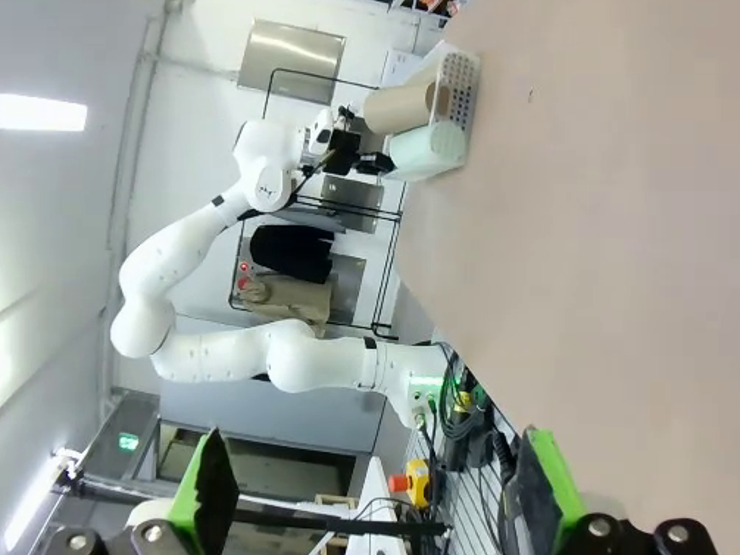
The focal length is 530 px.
The estimated depth of the spot at pixel (100, 302) from the camera is 12.8ft.
Between the spot at pixel (309, 480) and the spot at pixel (474, 460), the one closer to the camera is the spot at pixel (474, 460).
From where the picture was taken, the spot at pixel (47, 27) is about 7.4ft away.
The camera is separated from the spot at pixel (447, 439) by 3.2ft.
The distance between the lens and the spot at pixel (361, 454) is 14.5ft.
Measured from the camera, the spot at pixel (556, 268) is 1.7ft away.
distance from the spot at pixel (47, 27) to the spot at pixel (309, 480) is roughly 15.3ft
The distance of the spot at pixel (447, 439) from the spot at pixel (361, 454) is about 12.0ft.
